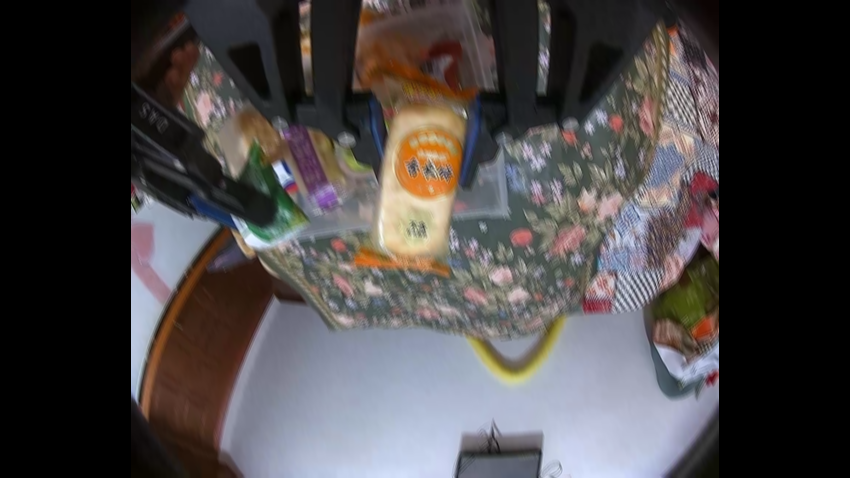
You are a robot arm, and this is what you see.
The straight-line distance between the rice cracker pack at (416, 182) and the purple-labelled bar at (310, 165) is 13.4 cm.
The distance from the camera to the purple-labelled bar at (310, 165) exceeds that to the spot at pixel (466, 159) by 8.2 cm.
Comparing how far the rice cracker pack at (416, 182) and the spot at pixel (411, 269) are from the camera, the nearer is the rice cracker pack at (416, 182).
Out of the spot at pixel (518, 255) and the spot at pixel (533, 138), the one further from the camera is the spot at pixel (518, 255).
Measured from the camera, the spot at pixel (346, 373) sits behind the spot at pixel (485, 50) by 109.1 cm.
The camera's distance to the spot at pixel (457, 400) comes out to 95.8 cm.
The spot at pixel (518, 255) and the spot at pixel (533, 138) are 14.9 cm apart.
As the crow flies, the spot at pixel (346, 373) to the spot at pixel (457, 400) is 72.2 cm.
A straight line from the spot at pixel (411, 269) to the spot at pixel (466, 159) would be 24.8 cm long.
